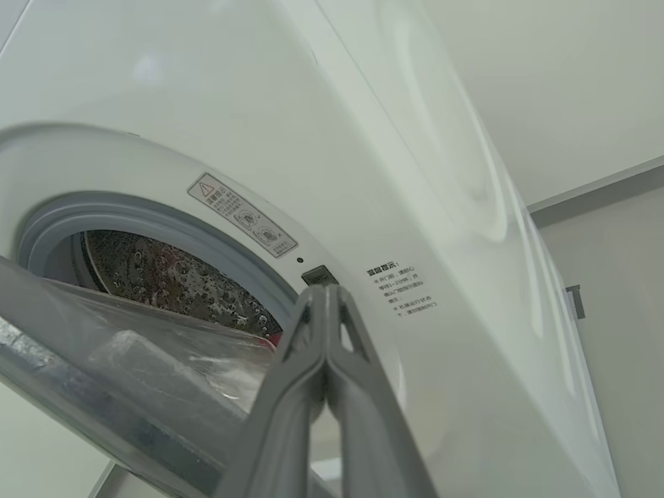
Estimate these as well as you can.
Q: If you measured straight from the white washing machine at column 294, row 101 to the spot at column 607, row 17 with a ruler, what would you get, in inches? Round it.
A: approx. 26 in
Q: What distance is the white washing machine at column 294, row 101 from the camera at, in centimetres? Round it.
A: approx. 21 cm
